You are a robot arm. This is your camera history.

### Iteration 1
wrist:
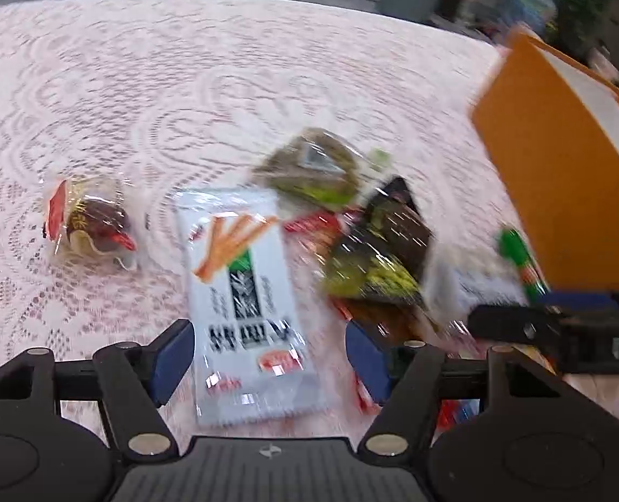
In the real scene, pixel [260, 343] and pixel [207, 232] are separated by 7 centimetres, point to point.
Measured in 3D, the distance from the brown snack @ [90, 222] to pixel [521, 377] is 20 centimetres.
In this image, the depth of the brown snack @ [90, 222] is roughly 19 centimetres.
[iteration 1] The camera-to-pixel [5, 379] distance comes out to 7 centimetres.
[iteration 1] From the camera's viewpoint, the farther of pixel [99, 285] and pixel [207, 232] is pixel [207, 232].

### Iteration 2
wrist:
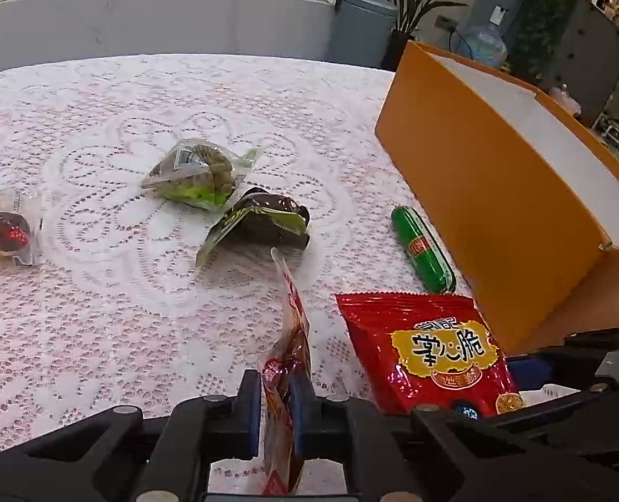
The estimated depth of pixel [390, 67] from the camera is 206 centimetres.
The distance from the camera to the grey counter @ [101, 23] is 131 centimetres.
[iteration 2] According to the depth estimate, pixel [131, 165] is 31 centimetres from the camera.
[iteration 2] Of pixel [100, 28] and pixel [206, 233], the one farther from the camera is pixel [100, 28].
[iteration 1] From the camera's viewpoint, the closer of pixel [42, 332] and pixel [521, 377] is pixel [521, 377].
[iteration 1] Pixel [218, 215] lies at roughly 24 centimetres from the camera.
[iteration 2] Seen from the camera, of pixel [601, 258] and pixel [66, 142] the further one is pixel [66, 142].
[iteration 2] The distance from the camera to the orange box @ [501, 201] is 28 centimetres.
